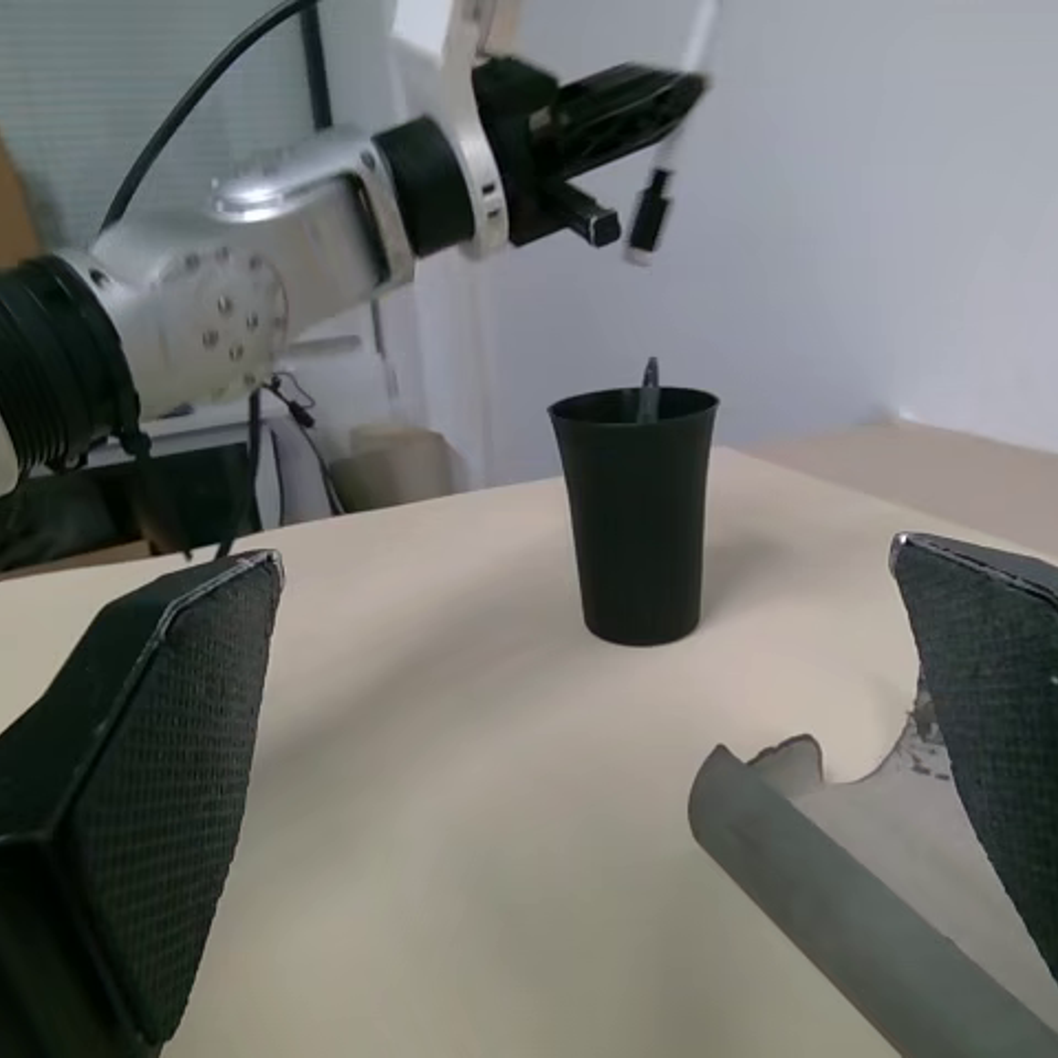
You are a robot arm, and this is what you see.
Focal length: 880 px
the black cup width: 6.4 centimeters
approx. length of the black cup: 13.2 centimeters
